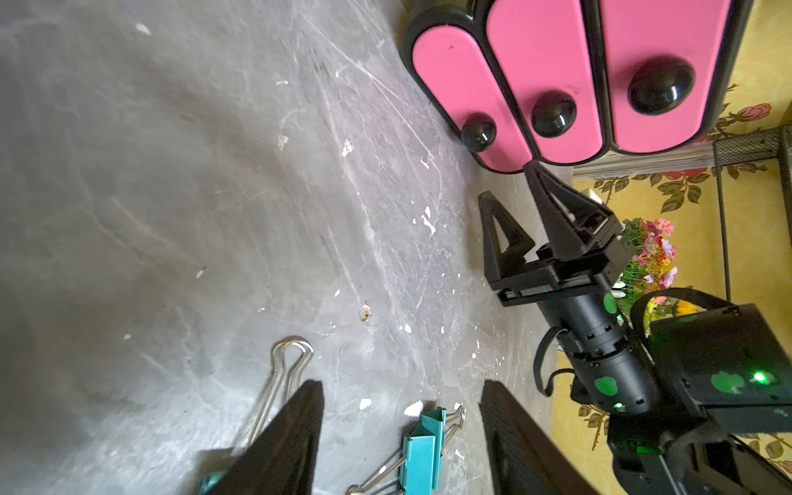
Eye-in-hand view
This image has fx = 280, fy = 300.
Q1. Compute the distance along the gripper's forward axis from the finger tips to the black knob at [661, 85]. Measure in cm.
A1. around 12.1 cm

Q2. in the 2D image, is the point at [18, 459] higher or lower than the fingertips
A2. lower

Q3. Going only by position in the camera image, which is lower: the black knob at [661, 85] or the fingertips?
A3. the fingertips

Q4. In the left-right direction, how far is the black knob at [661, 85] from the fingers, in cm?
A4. right 15.6 cm

